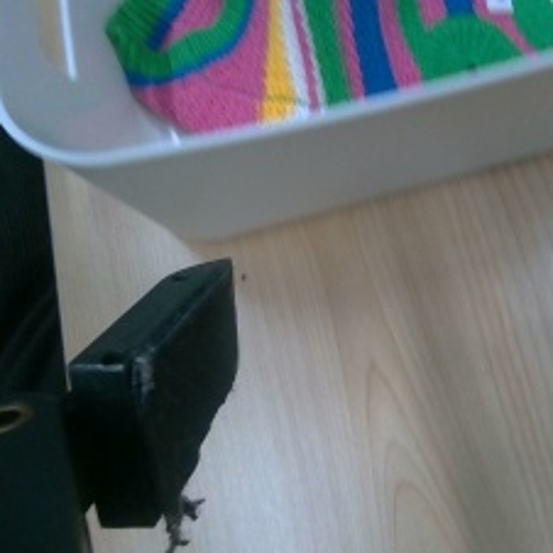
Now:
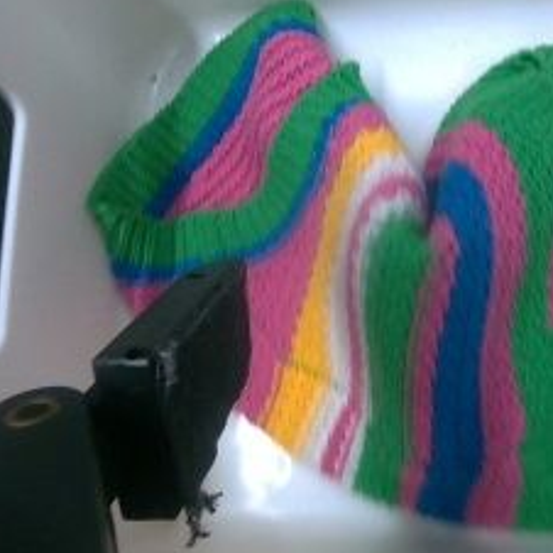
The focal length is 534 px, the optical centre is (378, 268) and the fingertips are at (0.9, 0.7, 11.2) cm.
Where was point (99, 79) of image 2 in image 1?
out of view
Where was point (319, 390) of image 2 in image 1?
[289, 108]
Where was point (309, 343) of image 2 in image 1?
[277, 78]
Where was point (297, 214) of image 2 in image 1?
[249, 15]
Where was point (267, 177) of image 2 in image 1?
[225, 1]
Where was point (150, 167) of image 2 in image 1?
[143, 17]
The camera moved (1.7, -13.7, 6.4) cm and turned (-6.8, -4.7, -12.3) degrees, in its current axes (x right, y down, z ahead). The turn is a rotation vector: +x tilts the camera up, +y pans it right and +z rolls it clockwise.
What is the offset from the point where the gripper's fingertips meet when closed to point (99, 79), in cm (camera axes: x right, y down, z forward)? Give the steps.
Same point in image 1: out of view, so can't triangulate
Depth ≈ 17.3 cm
Right of the camera = (x − centre x) × depth / focal length = (99 − 378) × 17.3 / 534 = -9.0 cm
Down from the camera = (y − centre y) × depth / focal length = (79 − 268) × 17.3 / 534 = -6.1 cm
Offset = (right, down, depth) − fingertips = (-9.0, -6.1, 17.3) − (0.9, 0.7, 11.2) = (-9.9, -6.8, 6.1) cm
Between the fingers? no
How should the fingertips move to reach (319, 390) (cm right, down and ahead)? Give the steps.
Same point in image 1: (289, 108)
Lens distortion: small
Corrected for the turn = (289, 108) rotated by (6.8, 4.7, 12.3) degrees = (374, 27)
Disparity in y = 27 − 390 = -363 px
Pixels from centre = 27 − 268 = -241 px
Depth = (focal length × move down − pixels from centre × move ahead) / disparity = (534 × (-13.7) − (-241) × 6.4) / (-363) = (-7315.8 − (-1542.4)) / (-363) = -5773.4 / (-363) = 15.9 cm
Right of the camera = (x − centre x) × depth / focal length = (319 − 378) × 15.9 / 534 = -1.8 cm
Down from the camera = (y − centre y) × depth / focal length = (390 − 268) × 15.9 / 534 = 3.6 cm
Offset = (right, down, depth) − fingertips = (-1.8, 3.6, 15.9) − (0.9, 0.7, 11.2) = (-2.7, 2.9, 4.7) cm
Between the fingers? no
